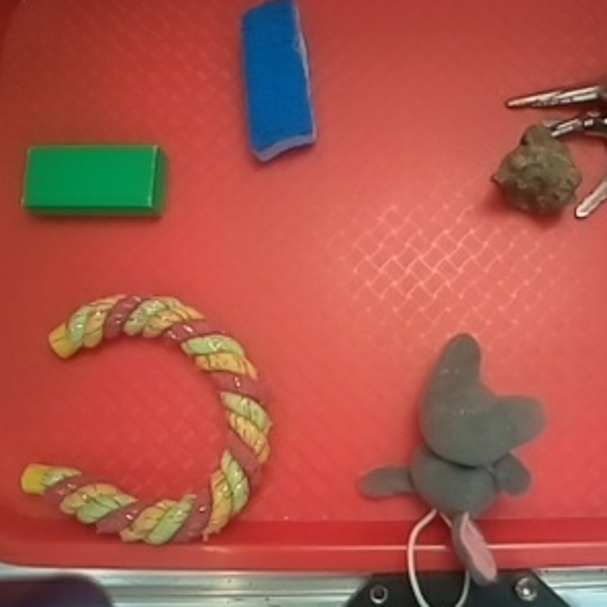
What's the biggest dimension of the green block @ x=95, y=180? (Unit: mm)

63

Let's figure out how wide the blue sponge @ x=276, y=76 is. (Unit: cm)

2.9

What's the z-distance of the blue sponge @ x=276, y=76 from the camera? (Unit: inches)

11.6

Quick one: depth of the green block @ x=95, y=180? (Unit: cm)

28.8

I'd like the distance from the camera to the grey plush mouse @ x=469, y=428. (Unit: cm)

24.7

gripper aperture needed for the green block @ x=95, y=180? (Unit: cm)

3.1

